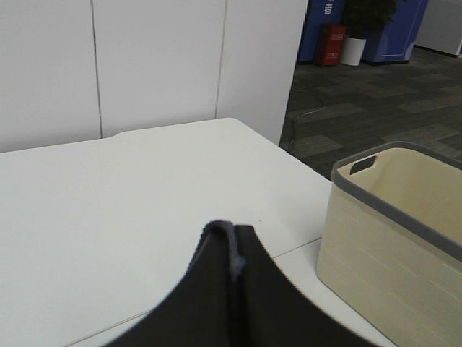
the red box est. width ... 0.34 metres
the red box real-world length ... 0.52 metres
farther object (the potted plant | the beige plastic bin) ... The potted plant
